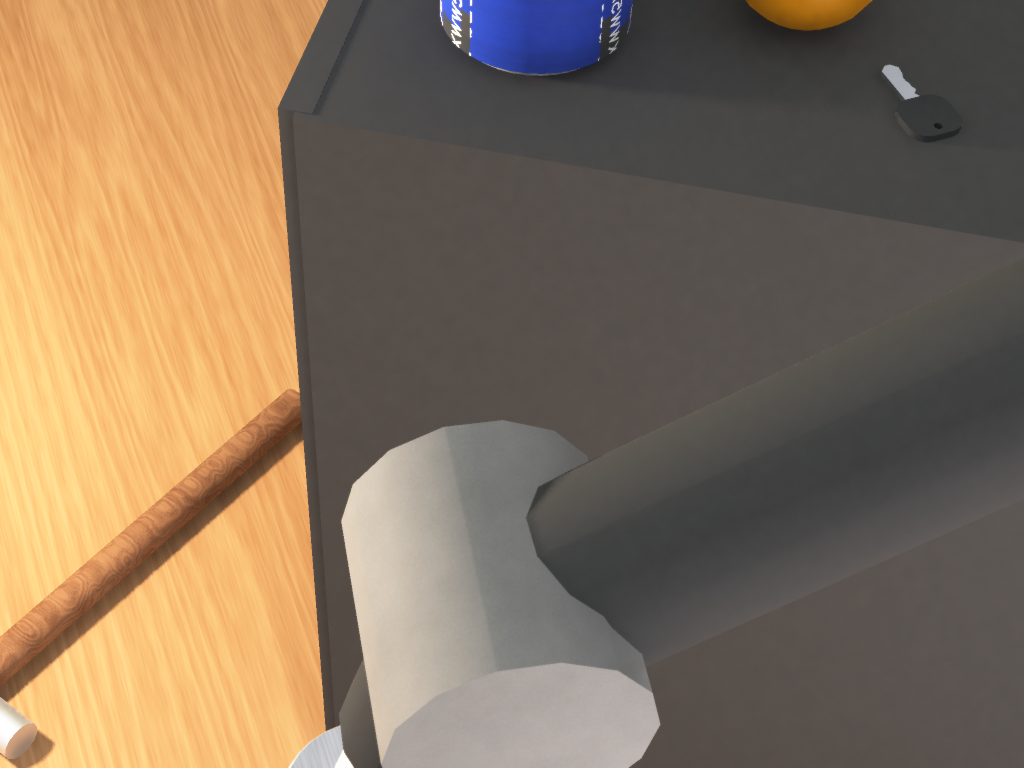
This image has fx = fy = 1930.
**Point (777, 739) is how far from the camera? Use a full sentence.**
The distance between the lens and point (777, 739) is 1107 millimeters.

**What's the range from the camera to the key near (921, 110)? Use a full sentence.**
Measured from the camera, the key near (921, 110) is 844 millimeters away.

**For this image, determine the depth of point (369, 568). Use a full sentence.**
The estimated depth of point (369, 568) from the camera is 598 millimeters.

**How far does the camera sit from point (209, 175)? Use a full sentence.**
Point (209, 175) sits 1596 millimeters from the camera.

